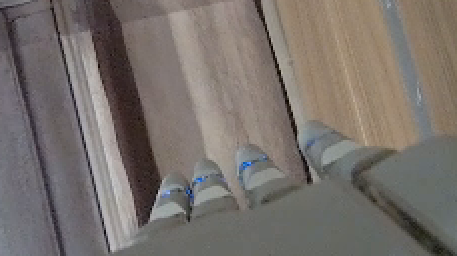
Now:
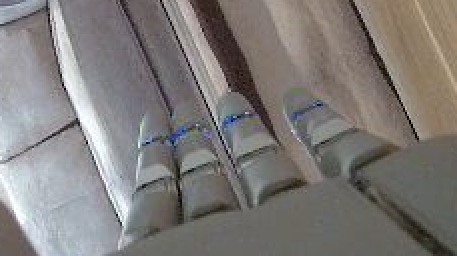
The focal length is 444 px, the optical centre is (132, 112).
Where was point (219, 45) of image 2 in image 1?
[133, 159]
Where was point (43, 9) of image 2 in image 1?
out of view
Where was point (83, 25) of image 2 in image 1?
out of view
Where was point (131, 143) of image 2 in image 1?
out of view
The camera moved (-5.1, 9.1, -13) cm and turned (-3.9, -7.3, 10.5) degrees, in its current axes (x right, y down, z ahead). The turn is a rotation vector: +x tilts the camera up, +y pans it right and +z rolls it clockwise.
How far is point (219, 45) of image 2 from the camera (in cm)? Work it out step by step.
Same point in image 1: (133, 159)
Lens distortion: small, but non-square pixels can throw off triangulation
Depth ≈ 59.7 cm
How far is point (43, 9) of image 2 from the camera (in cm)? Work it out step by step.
Same point in image 1: out of view, so can't triangulate
Depth ≈ 62.4 cm
